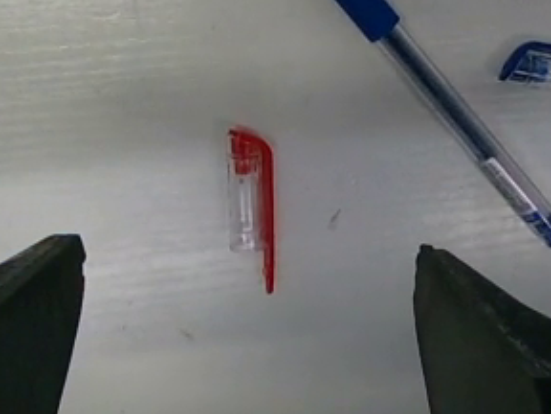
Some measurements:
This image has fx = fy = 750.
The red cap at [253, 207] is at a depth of 221 mm.
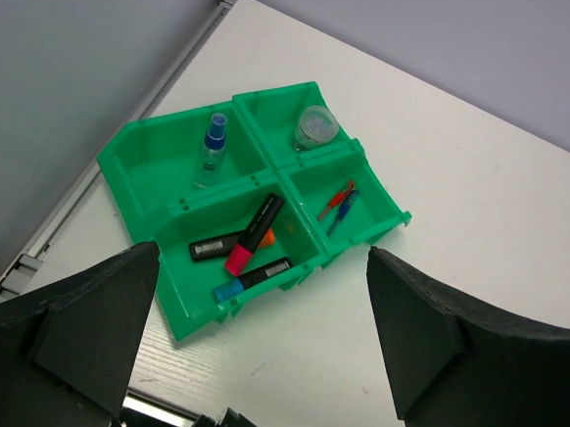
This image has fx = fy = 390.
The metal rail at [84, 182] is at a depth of 480 mm.
